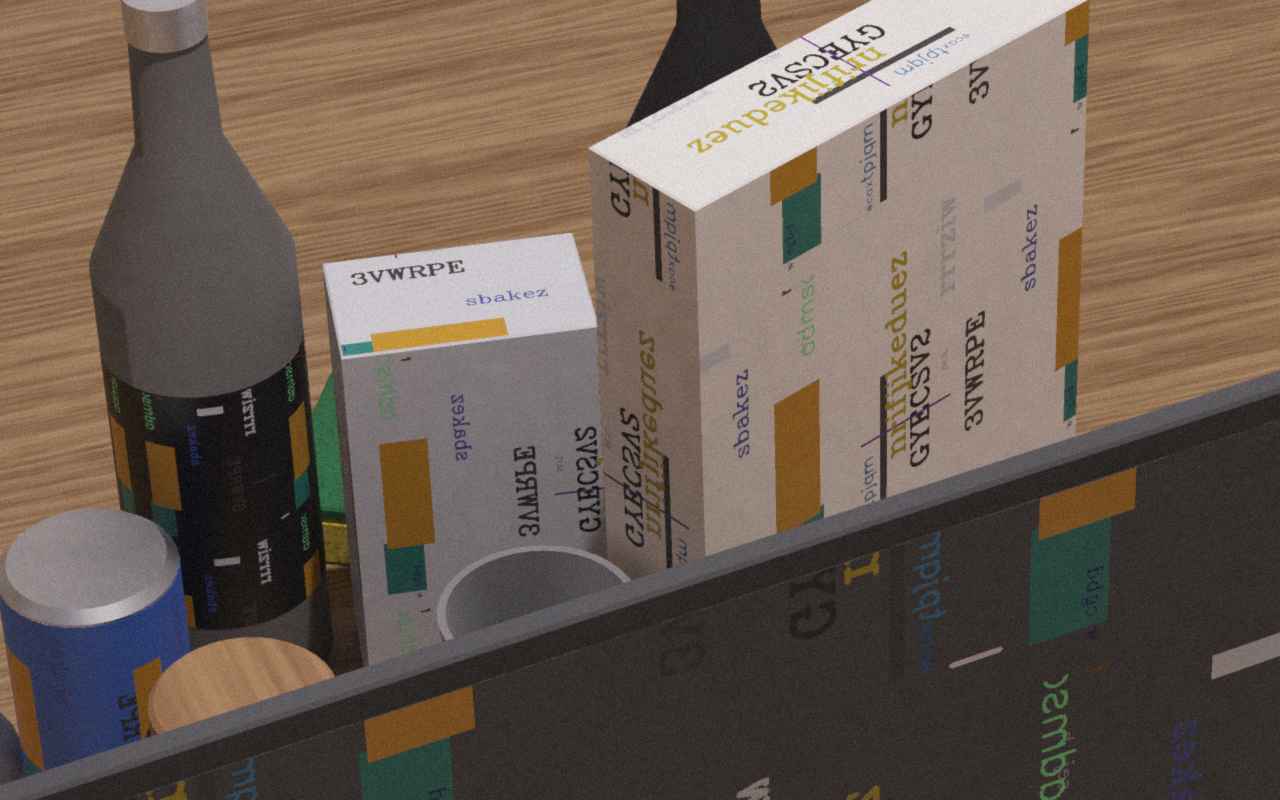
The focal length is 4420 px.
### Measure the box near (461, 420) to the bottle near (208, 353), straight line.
roughly 10 cm

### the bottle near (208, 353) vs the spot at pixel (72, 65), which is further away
That would be the spot at pixel (72, 65).

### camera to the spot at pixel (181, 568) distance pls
It's roughly 167 cm from the lens.

